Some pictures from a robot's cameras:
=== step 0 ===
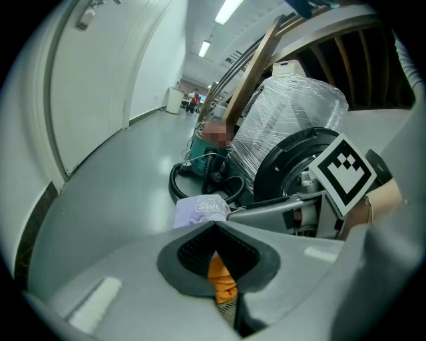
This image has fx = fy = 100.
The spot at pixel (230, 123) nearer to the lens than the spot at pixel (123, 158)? No
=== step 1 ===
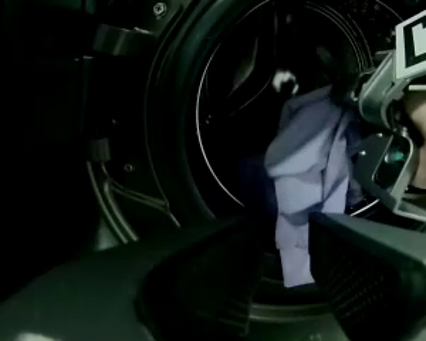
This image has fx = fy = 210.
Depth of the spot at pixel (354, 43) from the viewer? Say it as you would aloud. Forty-four centimetres
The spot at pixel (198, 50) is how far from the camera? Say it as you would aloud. Fifteen centimetres
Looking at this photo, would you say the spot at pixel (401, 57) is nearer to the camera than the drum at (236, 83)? Yes
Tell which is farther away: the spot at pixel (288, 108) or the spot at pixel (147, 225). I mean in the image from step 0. The spot at pixel (288, 108)
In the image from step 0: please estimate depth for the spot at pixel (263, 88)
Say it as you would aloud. Sixty-four centimetres
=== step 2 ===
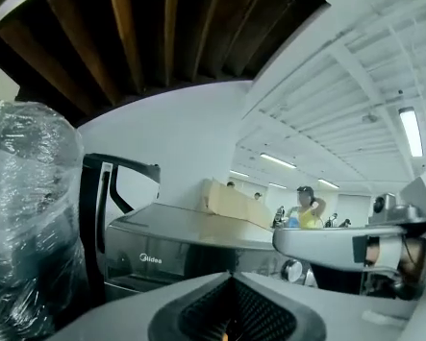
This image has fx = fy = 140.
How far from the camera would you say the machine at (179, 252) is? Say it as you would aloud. Twenty-seven centimetres
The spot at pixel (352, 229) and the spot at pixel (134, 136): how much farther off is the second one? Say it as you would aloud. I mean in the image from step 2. One hundred twenty-eight centimetres
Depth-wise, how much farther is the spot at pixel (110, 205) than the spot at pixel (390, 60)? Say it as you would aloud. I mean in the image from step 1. Eleven centimetres
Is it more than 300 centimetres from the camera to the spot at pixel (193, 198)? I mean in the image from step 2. No
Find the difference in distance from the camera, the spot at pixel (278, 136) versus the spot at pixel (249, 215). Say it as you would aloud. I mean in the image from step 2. One hundred ninety-one centimetres
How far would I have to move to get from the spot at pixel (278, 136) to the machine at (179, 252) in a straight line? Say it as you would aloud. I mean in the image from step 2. Three hundred eight centimetres
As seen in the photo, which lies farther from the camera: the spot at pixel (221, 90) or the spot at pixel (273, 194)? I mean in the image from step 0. The spot at pixel (221, 90)
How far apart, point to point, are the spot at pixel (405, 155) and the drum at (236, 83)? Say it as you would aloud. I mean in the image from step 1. Fifty centimetres
